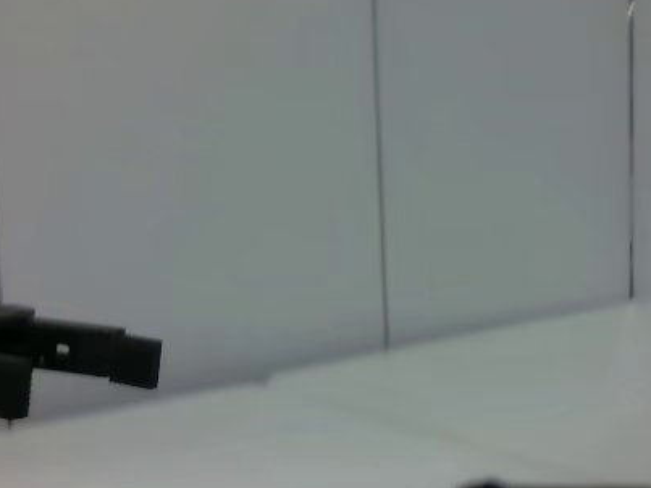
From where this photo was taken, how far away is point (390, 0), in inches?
about 39.6 inches
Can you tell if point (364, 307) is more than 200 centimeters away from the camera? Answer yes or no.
no
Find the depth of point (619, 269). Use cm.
about 122.9 centimeters
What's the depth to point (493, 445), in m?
about 0.673 meters
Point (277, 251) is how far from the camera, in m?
about 0.954 meters
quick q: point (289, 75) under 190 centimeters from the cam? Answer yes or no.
yes
